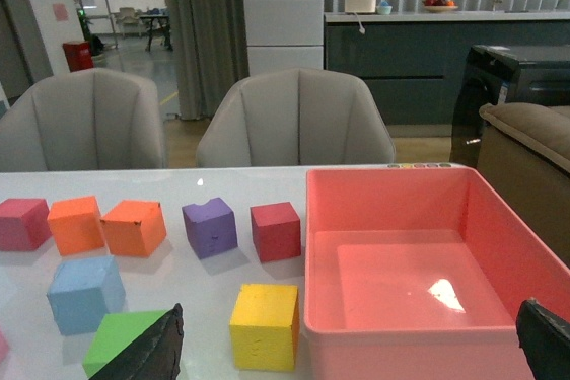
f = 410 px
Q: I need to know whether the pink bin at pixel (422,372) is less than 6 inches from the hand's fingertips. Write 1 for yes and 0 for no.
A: 0
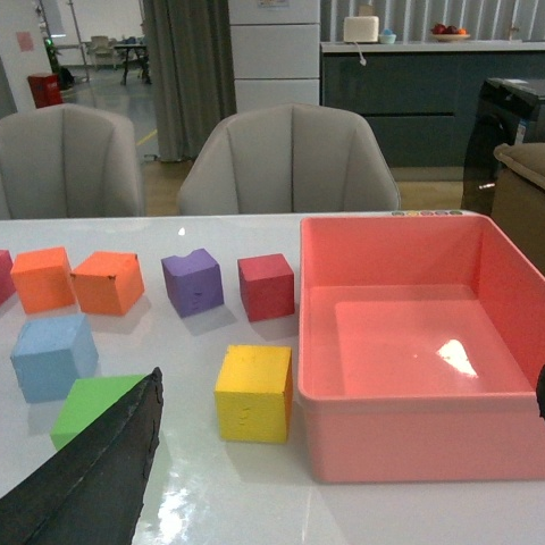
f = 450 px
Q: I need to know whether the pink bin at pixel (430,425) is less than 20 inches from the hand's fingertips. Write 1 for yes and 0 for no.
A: 1
